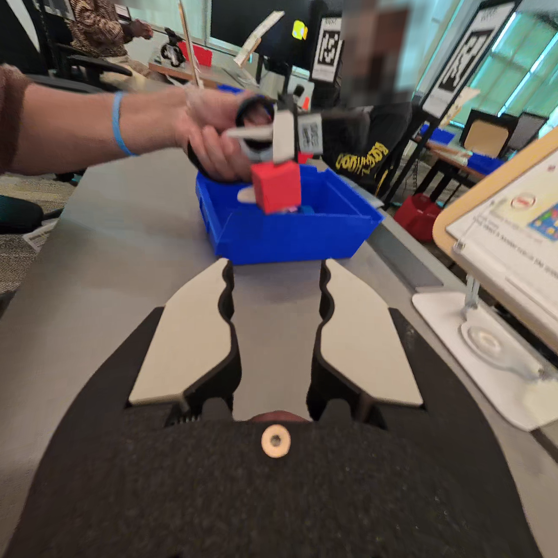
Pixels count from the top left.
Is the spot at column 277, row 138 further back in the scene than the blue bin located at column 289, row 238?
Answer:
No.
